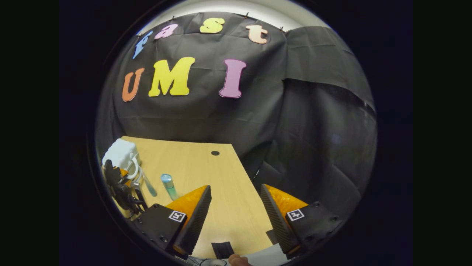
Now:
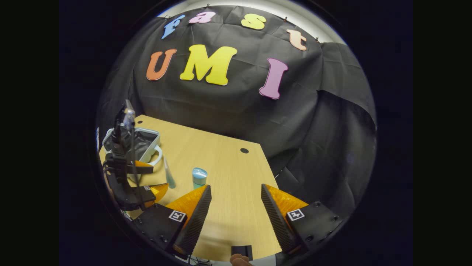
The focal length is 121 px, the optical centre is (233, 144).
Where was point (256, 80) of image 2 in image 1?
[215, 83]
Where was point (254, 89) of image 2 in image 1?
[215, 92]
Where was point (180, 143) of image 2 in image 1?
[156, 156]
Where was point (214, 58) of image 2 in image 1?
[175, 70]
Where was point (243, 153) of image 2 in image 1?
[214, 156]
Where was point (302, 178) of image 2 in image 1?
[283, 169]
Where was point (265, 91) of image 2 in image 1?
[225, 92]
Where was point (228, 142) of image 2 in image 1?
[199, 147]
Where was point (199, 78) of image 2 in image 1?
[164, 92]
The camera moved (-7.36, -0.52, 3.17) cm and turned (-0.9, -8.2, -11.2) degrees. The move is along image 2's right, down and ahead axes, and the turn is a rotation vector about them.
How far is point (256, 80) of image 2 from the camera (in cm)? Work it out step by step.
Match in image 1: (215, 83)
Lens distortion: too large to triangulate
Estimated depth ~ 67.2 cm
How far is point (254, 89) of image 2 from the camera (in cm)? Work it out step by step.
Match in image 1: (215, 92)
Lens distortion: too large to triangulate
Estimated depth ~ 71.3 cm
